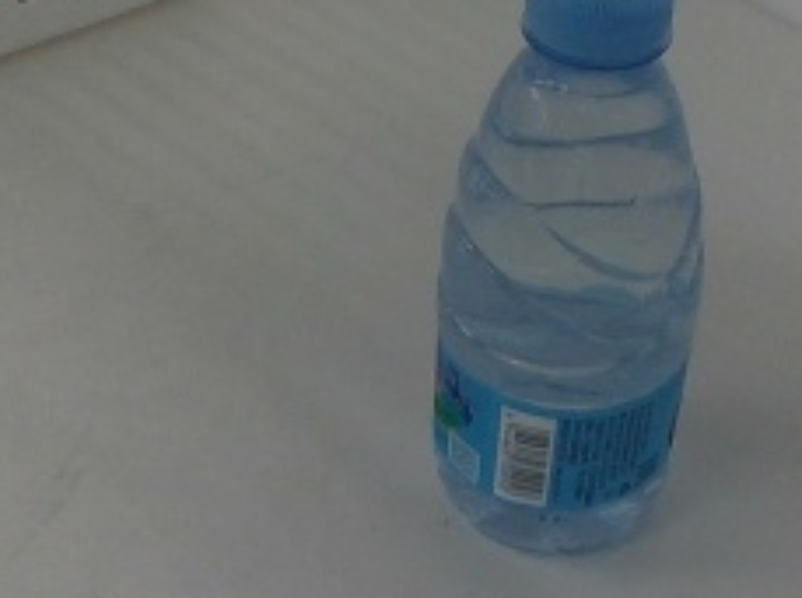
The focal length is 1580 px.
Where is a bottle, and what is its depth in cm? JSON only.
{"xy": [569, 267], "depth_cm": 35.8}
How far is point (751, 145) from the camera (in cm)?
56.3
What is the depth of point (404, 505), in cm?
43.1
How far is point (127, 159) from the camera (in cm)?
52.9
